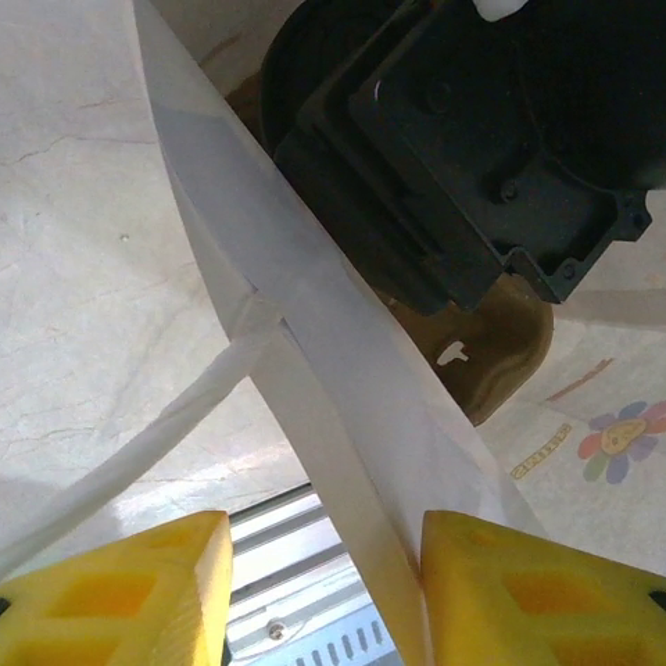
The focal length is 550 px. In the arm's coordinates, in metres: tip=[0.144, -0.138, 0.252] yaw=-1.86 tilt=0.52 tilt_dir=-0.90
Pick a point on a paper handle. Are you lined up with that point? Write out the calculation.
Paper handle: pixel (161, 430)
Spot straight below the gripper: (197, 382)
Offset right in the image ≈ -0.020 m
Offset up in the image ≈ -0.027 m
Image right, in the arm's axes = (cos(yaw), sin(yaw)) = (cos(-1.86), sin(-1.86)) = (-0.285, -0.958)
Image up, in the arm's axes = (-sin(yaw), cos(yaw)) = (0.958, -0.285)
Move = offset right × image right + offset up × image up = -0.020 × (-0.285, -0.958) + (-0.027) × (0.958, -0.285) = (-0.020, 0.027) m
New position = tip + move = (0.144, -0.138) + (-0.020, 0.027) = (0.124, -0.111) m
Length of the move = √((-0.020)² + 0.027²) = 0.034 m
Lined up (within 0.02 m)? 0.034 ≥ 0.02, so no
